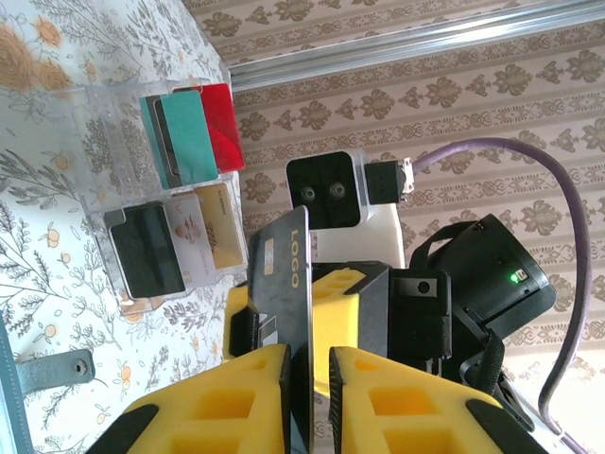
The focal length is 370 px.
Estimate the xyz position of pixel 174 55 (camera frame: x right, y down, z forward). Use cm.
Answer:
(-18.4, -24.1, 51.2)

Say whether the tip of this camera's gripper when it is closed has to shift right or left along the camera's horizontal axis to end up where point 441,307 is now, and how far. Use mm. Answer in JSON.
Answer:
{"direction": "right", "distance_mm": 64}

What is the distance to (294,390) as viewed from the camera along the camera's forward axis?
85 mm

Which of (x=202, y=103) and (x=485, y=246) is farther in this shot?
(x=202, y=103)

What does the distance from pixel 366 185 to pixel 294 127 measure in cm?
63.4

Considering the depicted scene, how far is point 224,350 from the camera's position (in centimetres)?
12.7

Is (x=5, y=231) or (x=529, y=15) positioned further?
(x=529, y=15)

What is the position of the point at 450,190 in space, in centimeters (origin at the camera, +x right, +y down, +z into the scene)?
(28.5, -7.3, 72.4)

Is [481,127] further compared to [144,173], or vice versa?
[481,127]

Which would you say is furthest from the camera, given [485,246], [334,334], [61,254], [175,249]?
[175,249]

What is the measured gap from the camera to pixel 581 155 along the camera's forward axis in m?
0.693

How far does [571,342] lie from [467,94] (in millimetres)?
635

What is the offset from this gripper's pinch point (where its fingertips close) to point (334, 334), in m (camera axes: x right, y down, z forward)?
(0.008, 0.003, 0.034)

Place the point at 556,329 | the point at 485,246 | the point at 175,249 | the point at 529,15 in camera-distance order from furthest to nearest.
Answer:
1. the point at 529,15
2. the point at 556,329
3. the point at 175,249
4. the point at 485,246

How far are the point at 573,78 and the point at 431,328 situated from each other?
2.587 feet

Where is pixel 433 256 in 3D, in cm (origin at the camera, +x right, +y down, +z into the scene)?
(8.8, 2.0, 25.3)

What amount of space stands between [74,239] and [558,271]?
0.767m

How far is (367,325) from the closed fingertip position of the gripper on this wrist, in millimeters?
52

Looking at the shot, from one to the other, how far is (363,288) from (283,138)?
27.43 inches

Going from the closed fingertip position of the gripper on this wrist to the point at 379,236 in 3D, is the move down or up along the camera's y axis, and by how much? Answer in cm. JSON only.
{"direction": "up", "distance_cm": 2.9}

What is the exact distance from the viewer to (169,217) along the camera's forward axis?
34.1cm

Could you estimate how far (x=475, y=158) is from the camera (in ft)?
2.373

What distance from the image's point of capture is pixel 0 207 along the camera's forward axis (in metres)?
0.236

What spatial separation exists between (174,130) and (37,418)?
246mm

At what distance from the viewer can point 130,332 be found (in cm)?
34.7

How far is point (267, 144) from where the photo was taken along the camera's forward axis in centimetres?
80.4

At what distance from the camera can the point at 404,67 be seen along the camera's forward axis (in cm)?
77.2
